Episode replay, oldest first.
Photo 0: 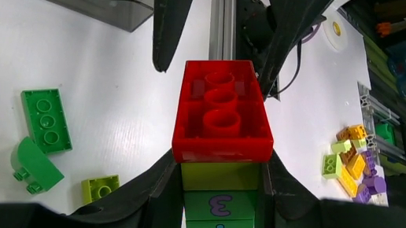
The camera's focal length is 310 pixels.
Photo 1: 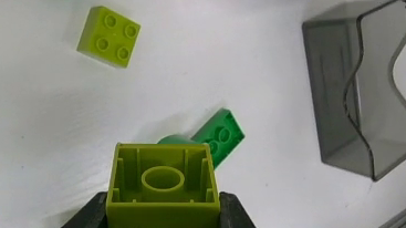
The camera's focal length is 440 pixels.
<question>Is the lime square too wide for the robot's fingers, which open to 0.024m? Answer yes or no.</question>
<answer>Yes.</answer>
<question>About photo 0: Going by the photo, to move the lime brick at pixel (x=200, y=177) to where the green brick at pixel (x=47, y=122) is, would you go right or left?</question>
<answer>Left.</answer>
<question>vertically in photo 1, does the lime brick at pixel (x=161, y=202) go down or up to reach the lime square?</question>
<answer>Up.</answer>
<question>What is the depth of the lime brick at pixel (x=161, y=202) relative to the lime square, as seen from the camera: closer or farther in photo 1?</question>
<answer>Closer.</answer>
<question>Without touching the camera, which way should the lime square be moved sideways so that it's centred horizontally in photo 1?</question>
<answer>Right.</answer>
